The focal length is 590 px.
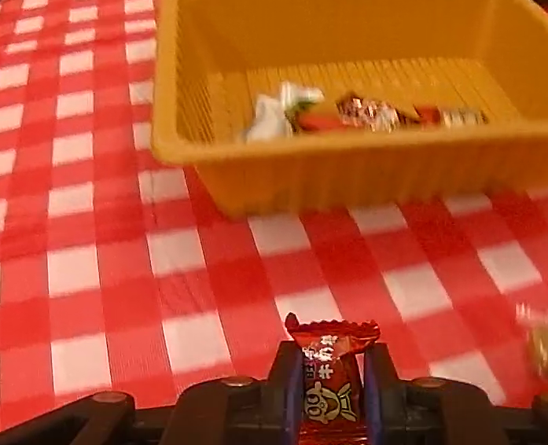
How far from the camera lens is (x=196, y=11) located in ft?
1.30

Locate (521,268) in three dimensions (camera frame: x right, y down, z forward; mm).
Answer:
(129, 25, 288)

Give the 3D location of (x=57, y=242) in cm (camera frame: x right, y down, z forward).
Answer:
(-11.7, 1.1, 30.1)

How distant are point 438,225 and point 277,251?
8.9cm

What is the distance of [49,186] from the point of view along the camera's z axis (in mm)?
334

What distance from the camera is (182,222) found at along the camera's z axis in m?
0.31

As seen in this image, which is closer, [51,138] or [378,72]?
[51,138]

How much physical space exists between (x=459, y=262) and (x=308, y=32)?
0.705ft

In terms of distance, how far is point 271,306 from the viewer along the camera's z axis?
10.78 inches

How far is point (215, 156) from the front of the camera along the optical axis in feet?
0.82

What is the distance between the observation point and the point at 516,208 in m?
0.32

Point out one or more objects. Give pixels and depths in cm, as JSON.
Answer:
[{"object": "red candy", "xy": [330, 390], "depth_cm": 13.8}]

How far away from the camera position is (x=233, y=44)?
414 millimetres

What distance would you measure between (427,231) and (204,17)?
222 mm

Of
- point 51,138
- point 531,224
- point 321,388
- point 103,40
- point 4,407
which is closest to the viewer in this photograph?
point 321,388

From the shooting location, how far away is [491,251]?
29.7cm

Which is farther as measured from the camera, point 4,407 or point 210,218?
point 210,218

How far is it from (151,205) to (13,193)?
0.09 meters
